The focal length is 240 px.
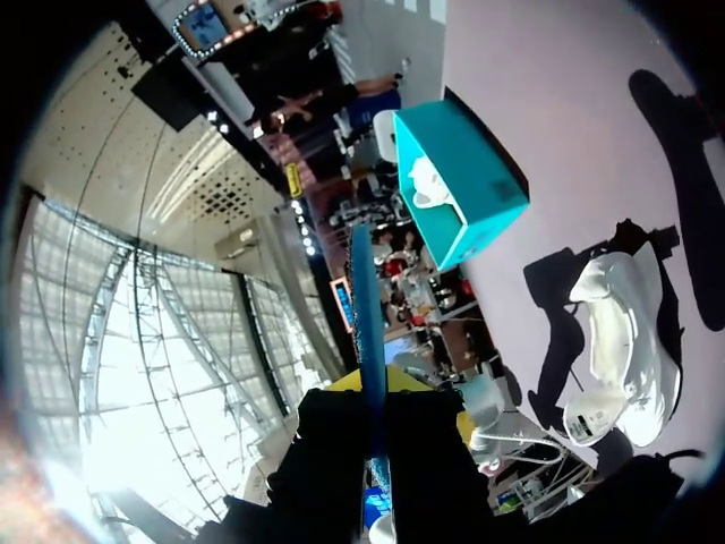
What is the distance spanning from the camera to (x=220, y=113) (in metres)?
3.286

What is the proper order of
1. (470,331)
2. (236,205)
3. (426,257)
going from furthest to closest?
(236,205)
(426,257)
(470,331)

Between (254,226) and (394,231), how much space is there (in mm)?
4482

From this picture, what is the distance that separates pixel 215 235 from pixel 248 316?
237.3 centimetres

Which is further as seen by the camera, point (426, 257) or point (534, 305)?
point (426, 257)

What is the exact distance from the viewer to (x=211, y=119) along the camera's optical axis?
10.620ft

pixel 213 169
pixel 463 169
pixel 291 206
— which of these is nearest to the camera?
pixel 463 169

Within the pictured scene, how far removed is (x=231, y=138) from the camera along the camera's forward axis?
403.1cm

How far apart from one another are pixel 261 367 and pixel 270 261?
284.6cm

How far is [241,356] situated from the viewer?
4.740 m

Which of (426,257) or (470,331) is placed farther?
(426,257)

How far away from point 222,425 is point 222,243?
455.4cm

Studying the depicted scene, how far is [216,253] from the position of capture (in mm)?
5351

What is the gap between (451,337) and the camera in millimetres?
2544

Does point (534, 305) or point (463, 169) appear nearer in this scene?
point (463, 169)

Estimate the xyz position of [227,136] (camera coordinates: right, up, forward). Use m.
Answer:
(-3.447, 3.236, 3.904)

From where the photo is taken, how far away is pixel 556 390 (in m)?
0.434

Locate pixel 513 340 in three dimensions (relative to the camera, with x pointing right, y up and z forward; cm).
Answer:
(42.9, -19.6, 65.4)

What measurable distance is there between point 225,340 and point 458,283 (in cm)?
501.8

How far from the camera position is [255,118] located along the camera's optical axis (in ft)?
12.874

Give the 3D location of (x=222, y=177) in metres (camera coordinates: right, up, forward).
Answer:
(-3.797, 2.468, 4.525)

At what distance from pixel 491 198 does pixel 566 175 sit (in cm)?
14.5

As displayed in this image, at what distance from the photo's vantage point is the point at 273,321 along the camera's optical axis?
6.020m
